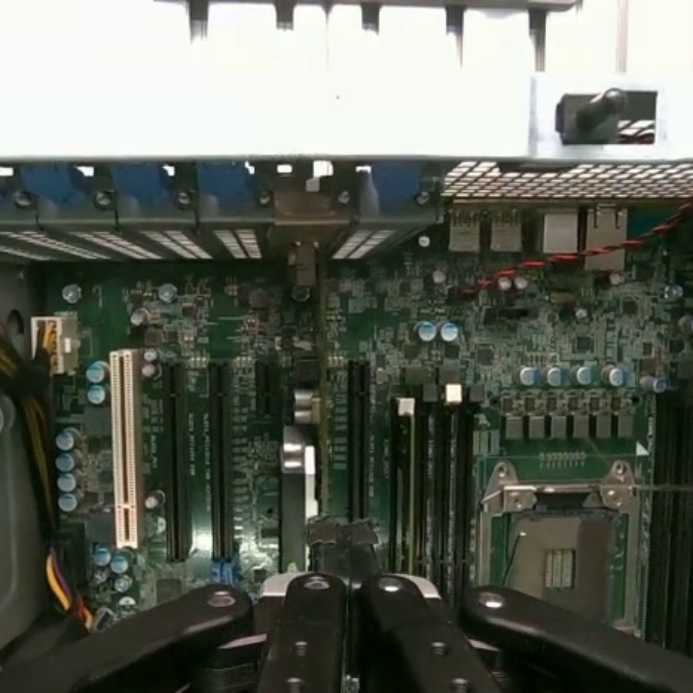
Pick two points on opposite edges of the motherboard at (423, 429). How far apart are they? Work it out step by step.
Real size: about 27.4 cm
Edges: (56, 434), (661, 427)
Size in the image = sqrt((661 - 56)^2 + (434 - 427)^2) = 605 px
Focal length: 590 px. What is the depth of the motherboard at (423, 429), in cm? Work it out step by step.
Depth = focal length * real size / size in the image = 590 * 27.4 / 605 = 26.7 cm
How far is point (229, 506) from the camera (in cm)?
26.4
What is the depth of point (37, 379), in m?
0.204
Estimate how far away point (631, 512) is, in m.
0.271
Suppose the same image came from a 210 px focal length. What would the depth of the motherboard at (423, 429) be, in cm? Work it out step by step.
Depth = focal length * real size / size in the image = 210 * 27.4 / 605 = 9.5 cm
